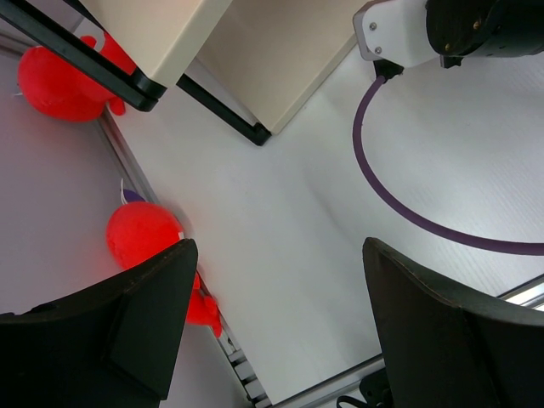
**Kindly provide the distance between the red shark near (140, 235) and point (110, 365). Answer in a sentence.**
The straight-line distance between the red shark near (140, 235) and point (110, 365) is 38.7 centimetres.

**If you measured from the camera, how much farther would point (80, 27) be than point (344, 299)? Answer in a sentence.**
How much farther point (80, 27) is than point (344, 299) from the camera: 17.1 centimetres.

**The red shark near (140, 235) — depth? Answer in a sentence.**
The z-distance from the camera to the red shark near (140, 235) is 43.6 centimetres.

**Is point (434, 177) in excess of 20 centimetres from the lens? Reply YES or NO.**
YES

**Distance, point (23, 271) to point (80, 27)? Answer in a sentence.**
The Euclidean distance from point (23, 271) to point (80, 27) measures 44.2 centimetres.

